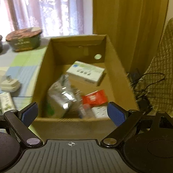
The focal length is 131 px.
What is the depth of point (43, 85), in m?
0.357
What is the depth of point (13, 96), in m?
0.436
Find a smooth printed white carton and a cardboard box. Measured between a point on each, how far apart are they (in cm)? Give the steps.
Smooth printed white carton: pixel (85, 72), depth: about 46.6 cm
Cardboard box: pixel (43, 62), depth: about 37.5 cm
Gap in the image plane: about 13.5 cm
Depth gap = 46.6 - 37.5 = 9.1 cm
Total distance = sqrt(gap in the image plane^2 + depth gap^2) = sqrt(13.5^2 + 9.1^2) = 16.3 cm
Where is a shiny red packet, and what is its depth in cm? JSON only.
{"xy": [95, 97], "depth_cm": 37.0}
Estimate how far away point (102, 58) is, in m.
0.526
